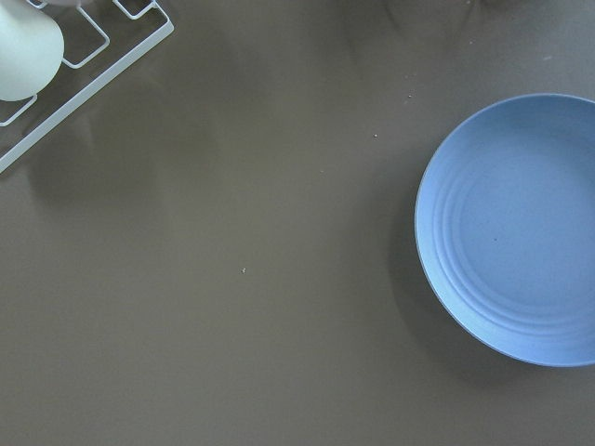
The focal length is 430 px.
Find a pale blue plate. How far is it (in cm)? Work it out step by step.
Location: (521, 232)
Opposite edges: (504, 100), (504, 354)
Span in the image = 354 - 100 = 254 px
Actual span ≈ 21.1 cm
Distance = focal length × actual span / span in the image = 430 × 21.1 / 254 = 35.7 cm
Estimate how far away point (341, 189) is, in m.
0.392
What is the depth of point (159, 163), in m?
0.402
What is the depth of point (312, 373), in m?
0.372
